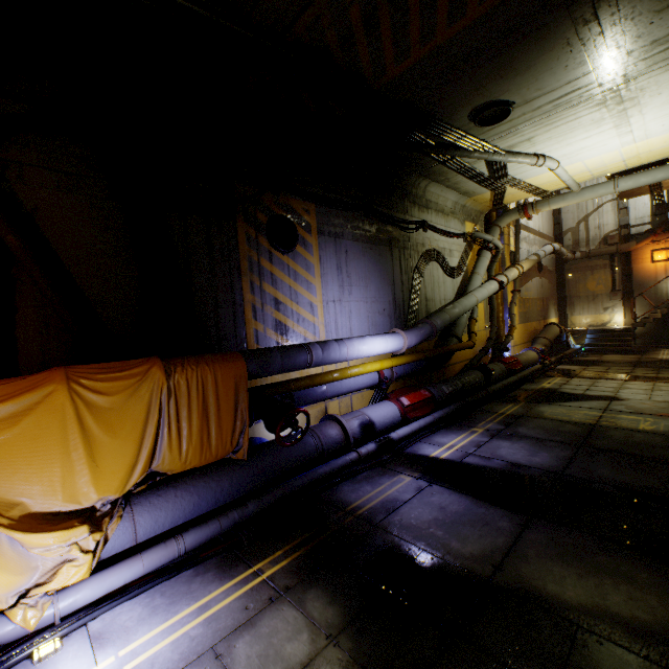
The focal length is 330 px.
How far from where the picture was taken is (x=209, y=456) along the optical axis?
16.0 feet

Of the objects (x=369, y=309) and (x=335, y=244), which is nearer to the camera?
(x=335, y=244)

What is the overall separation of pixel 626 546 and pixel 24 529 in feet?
20.6

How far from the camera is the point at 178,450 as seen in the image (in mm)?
4531

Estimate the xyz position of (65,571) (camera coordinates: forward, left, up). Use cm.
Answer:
(332, 267, -235)

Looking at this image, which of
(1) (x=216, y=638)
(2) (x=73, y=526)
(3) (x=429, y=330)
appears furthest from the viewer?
(3) (x=429, y=330)

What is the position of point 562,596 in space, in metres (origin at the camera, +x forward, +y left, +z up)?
(3.19, -2.18, -2.50)

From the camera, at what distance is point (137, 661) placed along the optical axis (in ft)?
9.43

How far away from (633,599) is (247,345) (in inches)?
241

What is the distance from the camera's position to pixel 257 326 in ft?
22.2

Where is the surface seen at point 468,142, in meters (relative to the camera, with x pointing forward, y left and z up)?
(8.38, -3.37, 4.81)

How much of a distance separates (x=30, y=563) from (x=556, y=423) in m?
9.39

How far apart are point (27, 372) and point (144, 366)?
5.27 feet

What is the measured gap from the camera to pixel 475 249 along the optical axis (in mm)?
14055

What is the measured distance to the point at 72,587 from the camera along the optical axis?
3373mm

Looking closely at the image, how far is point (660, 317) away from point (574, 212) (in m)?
8.34

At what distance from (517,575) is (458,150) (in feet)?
29.6

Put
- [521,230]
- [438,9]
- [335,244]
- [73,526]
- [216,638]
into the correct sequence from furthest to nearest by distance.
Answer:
1. [521,230]
2. [335,244]
3. [438,9]
4. [73,526]
5. [216,638]

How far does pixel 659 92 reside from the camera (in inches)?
283

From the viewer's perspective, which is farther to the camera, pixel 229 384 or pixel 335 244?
pixel 335 244

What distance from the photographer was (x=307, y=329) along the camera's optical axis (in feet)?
25.1

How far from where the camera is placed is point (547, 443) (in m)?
6.77
